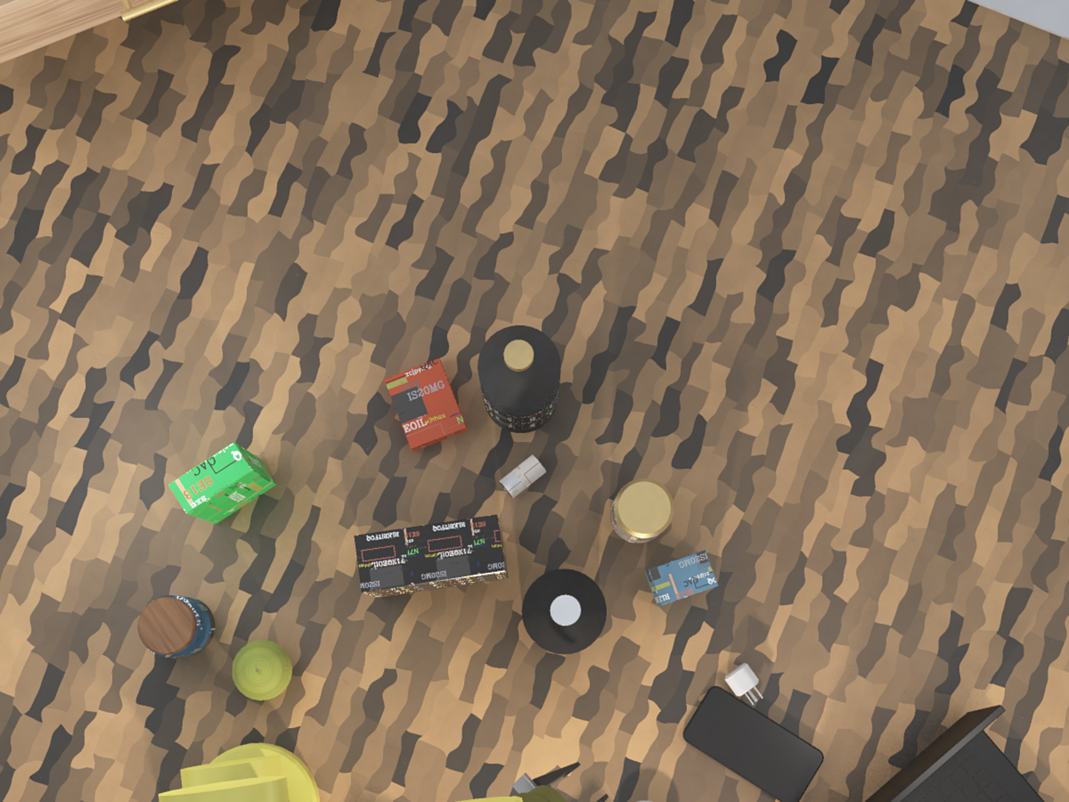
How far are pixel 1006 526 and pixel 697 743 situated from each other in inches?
17.44

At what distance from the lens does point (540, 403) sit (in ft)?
6.13

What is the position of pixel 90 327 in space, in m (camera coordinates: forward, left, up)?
(2.106, 0.528, 0.087)

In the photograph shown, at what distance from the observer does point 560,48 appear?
2.15 metres

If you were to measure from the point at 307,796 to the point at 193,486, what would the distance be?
38.3 cm

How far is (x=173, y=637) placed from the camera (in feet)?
6.38

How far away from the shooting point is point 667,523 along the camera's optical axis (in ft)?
6.42

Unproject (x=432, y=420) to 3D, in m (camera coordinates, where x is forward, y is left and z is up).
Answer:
(2.063, 0.119, -0.022)

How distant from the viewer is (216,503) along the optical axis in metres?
1.95

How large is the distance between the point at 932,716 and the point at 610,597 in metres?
0.40

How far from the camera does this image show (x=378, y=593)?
192.5 cm

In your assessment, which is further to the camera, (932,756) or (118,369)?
(118,369)

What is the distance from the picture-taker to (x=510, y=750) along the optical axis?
2.04 metres

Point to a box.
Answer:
(431,556)

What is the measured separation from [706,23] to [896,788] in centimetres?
92.9

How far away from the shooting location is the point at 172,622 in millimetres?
1945
